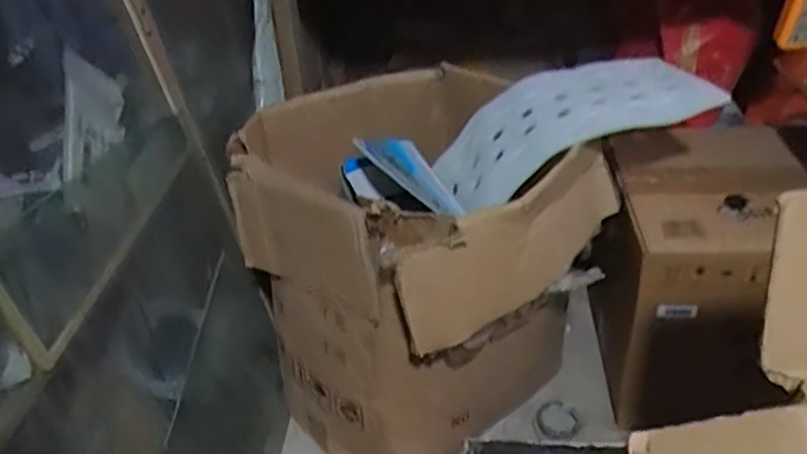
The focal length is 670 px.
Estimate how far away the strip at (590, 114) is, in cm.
91.3
